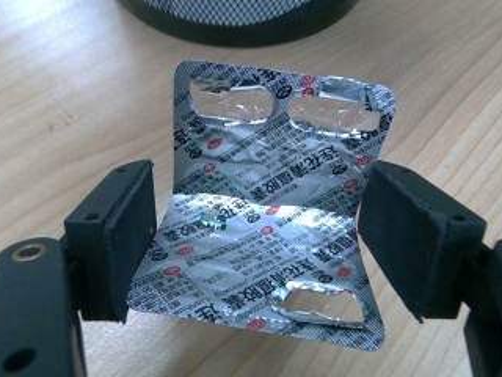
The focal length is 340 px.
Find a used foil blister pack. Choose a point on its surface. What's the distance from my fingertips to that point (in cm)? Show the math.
Where the fingertips would meet: at (267, 194), depth: about 11.2 cm
Used foil blister pack: at (256, 236), depth: about 10.4 cm
Ahead = object depth - fingertip depth = 10.4 - 11.2 = -0.8 cm
Right of the fingertips: about -0.4 cm
Down from the fingertips: about 1.3 cm
Distance = sqrt(ahead^2 + right^2 + down^2) = sqrt((-0.8)^2 + (-0.4)^2 + 1.3^2) = 1.6 cm
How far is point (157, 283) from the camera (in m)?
0.092
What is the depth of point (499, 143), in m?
0.183
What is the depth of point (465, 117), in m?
0.190
